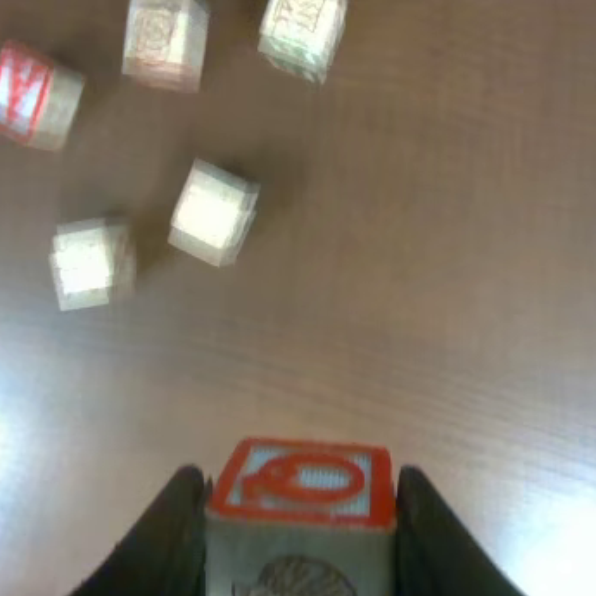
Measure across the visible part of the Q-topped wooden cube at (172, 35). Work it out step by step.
True size ≈ 3.7 cm
Endpoints: (127, 30), (204, 40)
Size in pixels = sqrt((204 - 127)^2 + (40 - 30)^2) = 78 px
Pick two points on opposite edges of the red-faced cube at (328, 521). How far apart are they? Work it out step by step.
True size ≈ 2.6 cm
Endpoints: (208, 521), (394, 521)
Size in pixels = 394 - 208 = 186 px
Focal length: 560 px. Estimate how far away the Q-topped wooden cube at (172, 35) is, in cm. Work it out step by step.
Depth = focal length * true size / size in pixels = 560 * 3.7 / 78 = 26.6 cm
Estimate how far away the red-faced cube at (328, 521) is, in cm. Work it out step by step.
Depth = focal length * true size / size in pixels = 560 * 2.6 / 186 = 7.8 cm
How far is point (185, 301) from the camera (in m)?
0.313
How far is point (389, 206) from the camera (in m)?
0.289
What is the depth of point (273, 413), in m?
0.314
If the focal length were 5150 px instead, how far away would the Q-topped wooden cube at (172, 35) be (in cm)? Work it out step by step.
Depth = focal length * true size / size in pixels = 5150 * 3.7 / 78 = 244.3 cm
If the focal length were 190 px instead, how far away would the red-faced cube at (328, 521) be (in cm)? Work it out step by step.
Depth = focal length * true size / size in pixels = 190 * 2.6 / 186 = 2.7 cm
